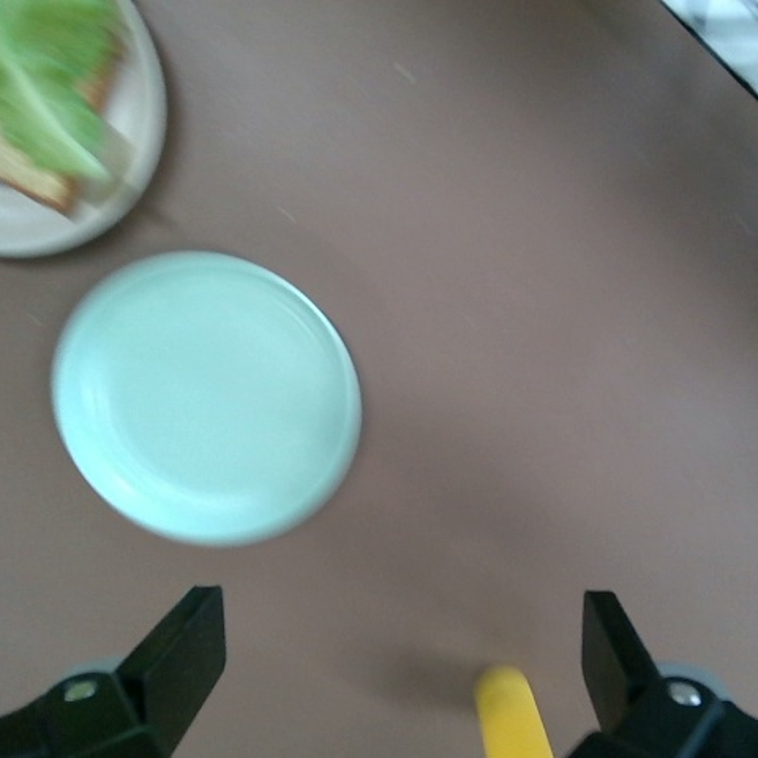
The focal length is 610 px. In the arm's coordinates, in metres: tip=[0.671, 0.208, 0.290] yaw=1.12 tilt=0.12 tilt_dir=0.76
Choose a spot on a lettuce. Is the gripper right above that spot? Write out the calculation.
Lettuce: at (37, 63)
Where the gripper would land: (386, 400)
Error right in the image ≈ -0.198 m
Error up in the image ≈ 0.217 m
Image right, in the arm's axes = (cos(yaw), sin(yaw)) = (cos(1.12), sin(1.12)) = (0.436, 0.900)
Image up, in the arm's axes = (-sin(yaw), cos(yaw)) = (-0.900, 0.436)
Move = error right × image right + error up × image up = -0.198 × (0.436, 0.900) + 0.217 × (-0.900, 0.436) = (-0.282, -0.084) m
Target = tip + move = (0.671, 0.208) + (-0.282, -0.084) = (0.389, 0.124) m
Length of the move = √((-0.282)² + (-0.084)²) = 0.294 m
Lined up (within 0.02 m)? 0.294 ≥ 0.02, so no
